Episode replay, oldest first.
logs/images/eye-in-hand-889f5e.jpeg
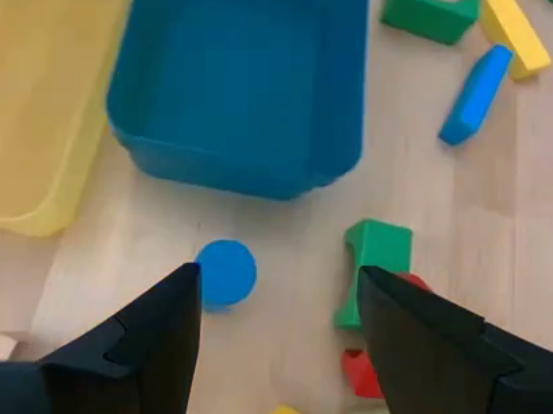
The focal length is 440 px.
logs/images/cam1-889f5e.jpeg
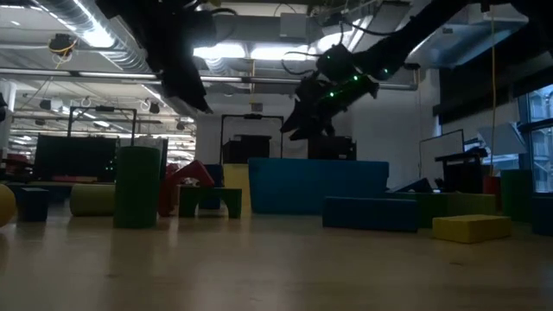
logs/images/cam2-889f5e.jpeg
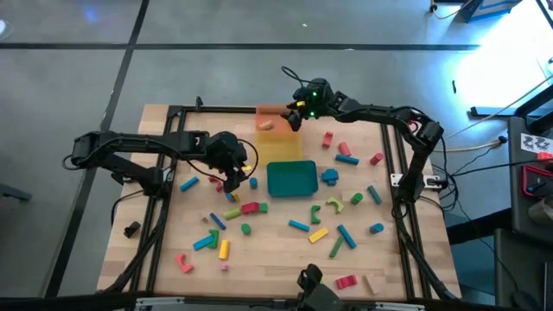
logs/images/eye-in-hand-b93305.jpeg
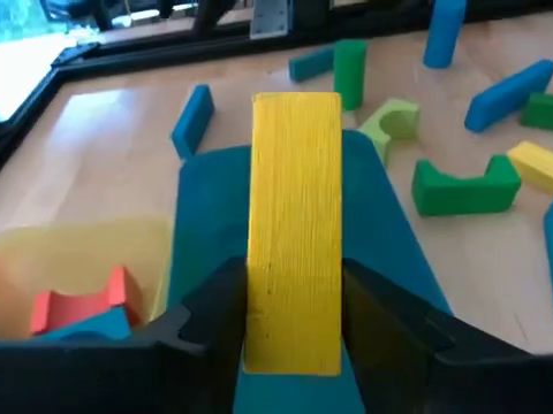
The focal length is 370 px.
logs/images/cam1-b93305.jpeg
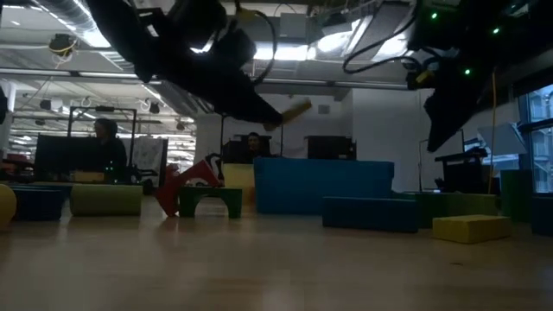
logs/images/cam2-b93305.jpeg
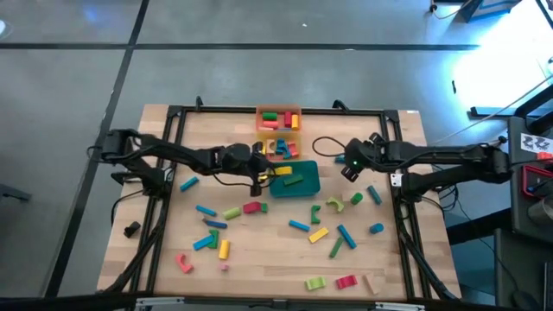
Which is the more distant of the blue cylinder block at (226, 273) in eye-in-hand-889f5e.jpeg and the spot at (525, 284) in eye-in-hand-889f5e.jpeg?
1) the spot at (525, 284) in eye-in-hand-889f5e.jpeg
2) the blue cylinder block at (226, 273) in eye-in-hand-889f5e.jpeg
1
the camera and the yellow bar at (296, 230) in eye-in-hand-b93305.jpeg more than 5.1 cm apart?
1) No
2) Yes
2
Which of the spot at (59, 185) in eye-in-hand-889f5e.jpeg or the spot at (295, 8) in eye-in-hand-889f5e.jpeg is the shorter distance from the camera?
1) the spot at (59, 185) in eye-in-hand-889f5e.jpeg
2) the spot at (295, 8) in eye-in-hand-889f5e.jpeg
1
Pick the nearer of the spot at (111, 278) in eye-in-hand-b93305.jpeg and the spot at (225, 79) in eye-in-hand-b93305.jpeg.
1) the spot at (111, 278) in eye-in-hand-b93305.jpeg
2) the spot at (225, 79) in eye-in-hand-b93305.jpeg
1
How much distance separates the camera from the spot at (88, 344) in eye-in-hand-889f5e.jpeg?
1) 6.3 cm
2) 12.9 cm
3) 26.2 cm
1
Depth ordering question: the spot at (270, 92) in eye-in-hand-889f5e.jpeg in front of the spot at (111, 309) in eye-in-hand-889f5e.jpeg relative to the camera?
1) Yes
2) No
2
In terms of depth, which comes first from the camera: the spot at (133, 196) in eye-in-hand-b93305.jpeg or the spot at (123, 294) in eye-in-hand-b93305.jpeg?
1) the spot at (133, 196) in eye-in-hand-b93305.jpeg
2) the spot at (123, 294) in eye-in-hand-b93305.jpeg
2
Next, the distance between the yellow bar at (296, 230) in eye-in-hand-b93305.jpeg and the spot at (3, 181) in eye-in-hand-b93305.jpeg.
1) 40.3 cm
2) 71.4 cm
1
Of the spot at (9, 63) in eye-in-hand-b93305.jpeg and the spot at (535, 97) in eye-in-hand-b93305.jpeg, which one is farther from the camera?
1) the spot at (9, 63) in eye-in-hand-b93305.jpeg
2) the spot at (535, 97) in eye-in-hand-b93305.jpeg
1
